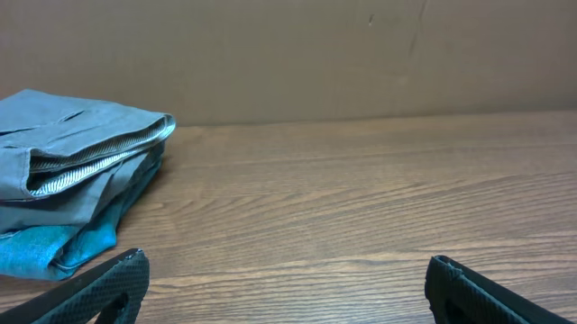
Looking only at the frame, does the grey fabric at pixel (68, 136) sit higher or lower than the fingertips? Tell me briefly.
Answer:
The grey fabric at pixel (68, 136) is higher in the frame.
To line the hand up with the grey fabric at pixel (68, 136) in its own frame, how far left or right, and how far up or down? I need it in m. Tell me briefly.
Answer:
It's 0.224 metres left and 0.033 metres down.
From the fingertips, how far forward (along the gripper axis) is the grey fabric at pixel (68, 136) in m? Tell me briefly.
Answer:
Around 0.205 metres forward.
